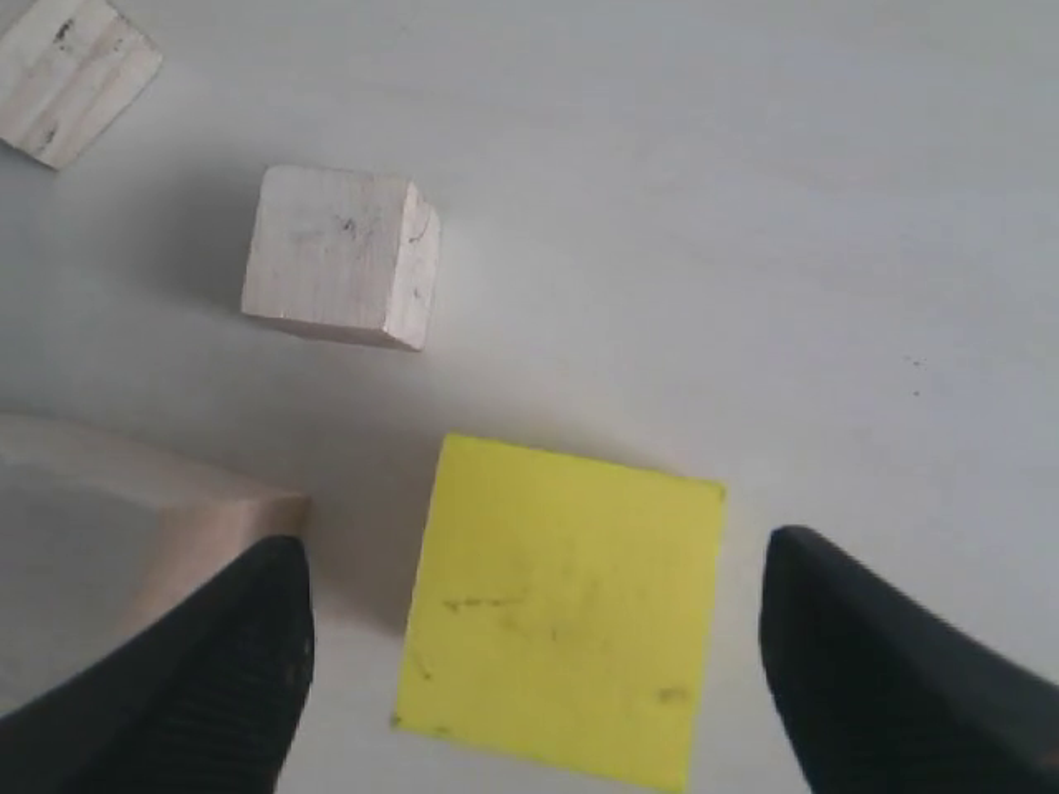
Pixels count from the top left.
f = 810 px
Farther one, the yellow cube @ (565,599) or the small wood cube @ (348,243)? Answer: The small wood cube is the more distant one.
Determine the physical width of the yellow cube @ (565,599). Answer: Looks like 2.4 inches.
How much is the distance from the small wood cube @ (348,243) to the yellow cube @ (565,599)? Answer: My estimate is 4.0 inches.
